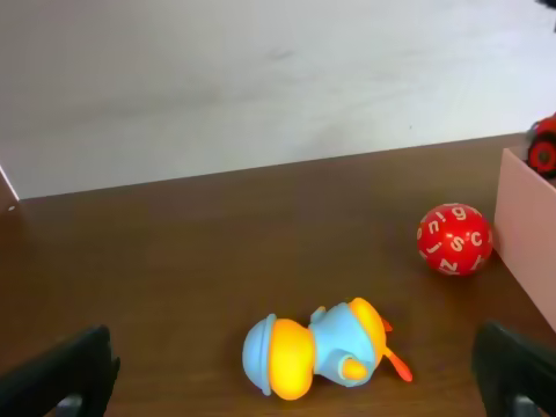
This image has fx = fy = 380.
Input: In terms of depth, which comes first from the camera: the spot at (359, 390) or the spot at (409, 313)? Tell me briefly.
Output: Looks like the spot at (359, 390).
Input: Estimate how far from the lens the spot at (421, 358) is. (Unit: millimeters) Tell me briefly.
Output: Maybe 270 millimeters.
Input: I'm checking: the spot at (155, 214) further than 700 millimeters from the camera? Reply YES or NO.
Output: NO
